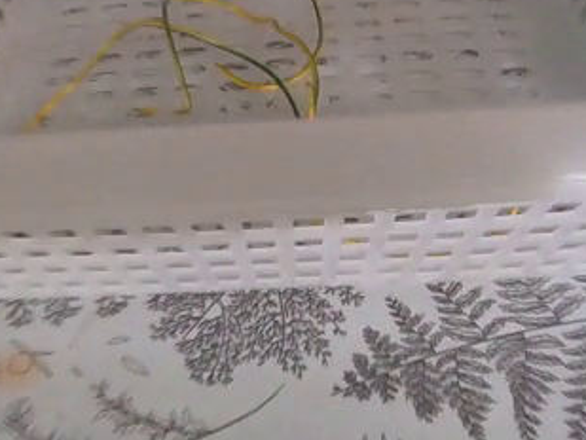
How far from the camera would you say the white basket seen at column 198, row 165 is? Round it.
11cm.
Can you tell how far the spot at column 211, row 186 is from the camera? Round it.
11cm.
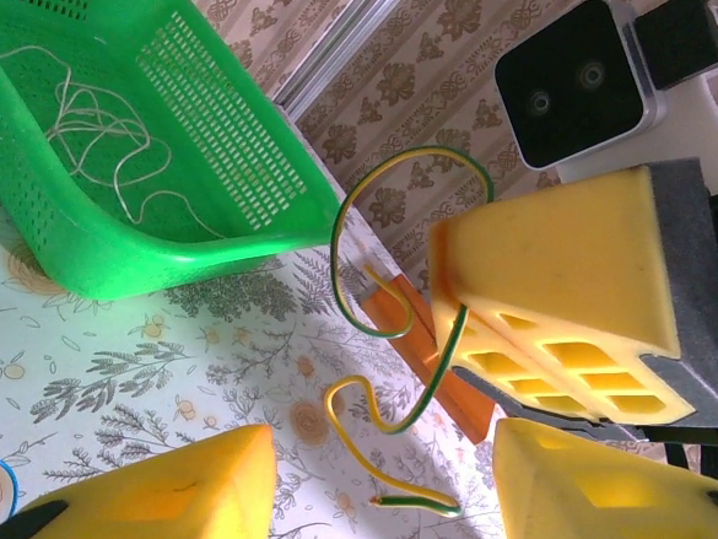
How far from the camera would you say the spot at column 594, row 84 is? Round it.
14cm.
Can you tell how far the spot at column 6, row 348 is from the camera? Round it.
27cm.
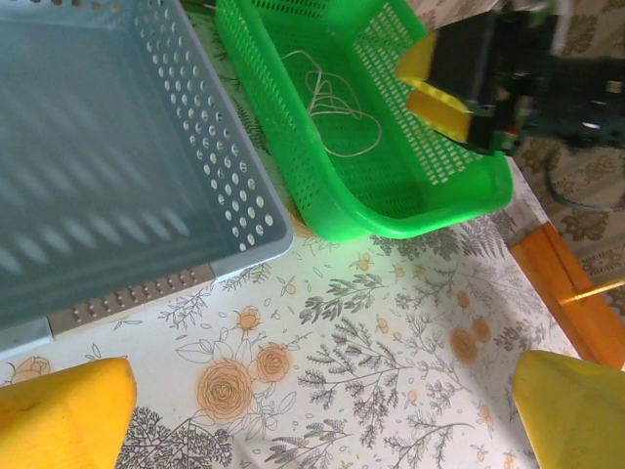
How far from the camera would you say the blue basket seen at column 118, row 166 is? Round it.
30cm.
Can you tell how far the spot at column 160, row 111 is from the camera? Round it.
34cm.
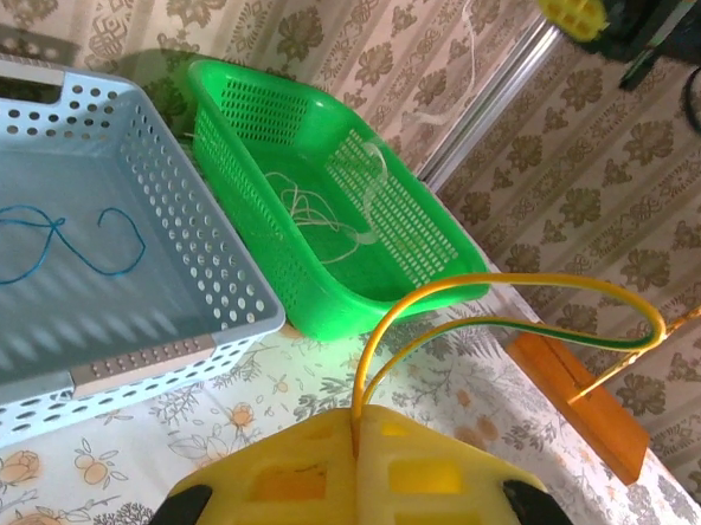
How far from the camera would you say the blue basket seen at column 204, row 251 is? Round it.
38cm.
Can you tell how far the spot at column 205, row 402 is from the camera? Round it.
34cm.
